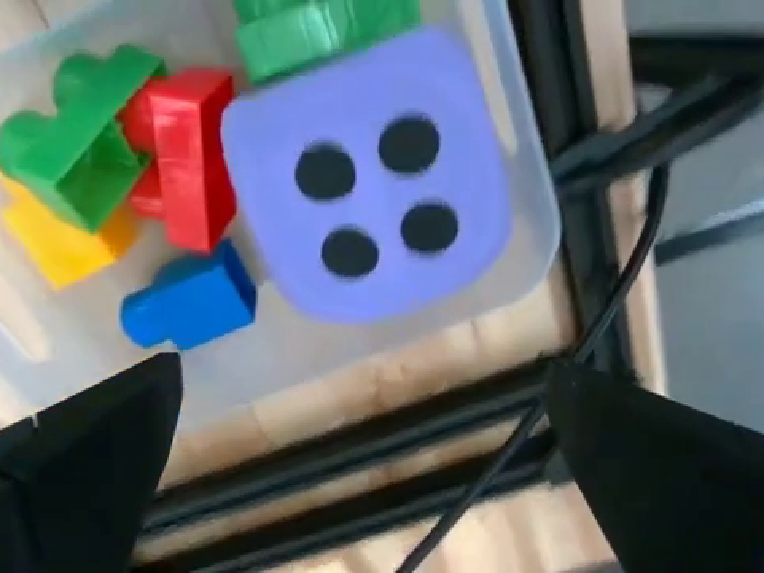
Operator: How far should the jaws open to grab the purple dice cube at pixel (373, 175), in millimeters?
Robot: 76
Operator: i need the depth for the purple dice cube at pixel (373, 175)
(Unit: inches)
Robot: 5.9
